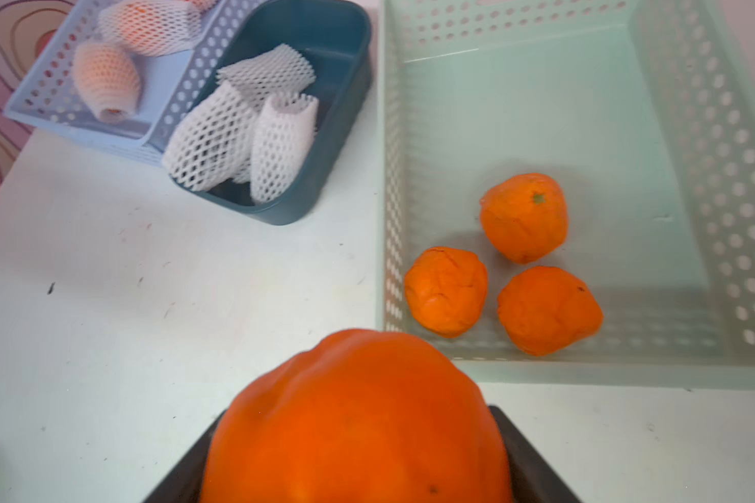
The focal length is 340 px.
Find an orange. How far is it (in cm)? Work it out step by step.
Position in the image: (549, 311)
Edges: (504, 327), (588, 289)
Apparent span = sqrt((588 - 504)^2 + (327 - 289)^2) = 92 px
Physical span: about 6.2 cm
Distance from the camera = focal length * physical span / apparent span = 340 * 6.2 / 92 = 22.9 cm
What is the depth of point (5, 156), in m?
0.56
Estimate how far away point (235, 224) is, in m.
0.39
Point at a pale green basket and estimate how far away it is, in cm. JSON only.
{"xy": [562, 62], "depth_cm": 35.9}
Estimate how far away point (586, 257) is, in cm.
28.9
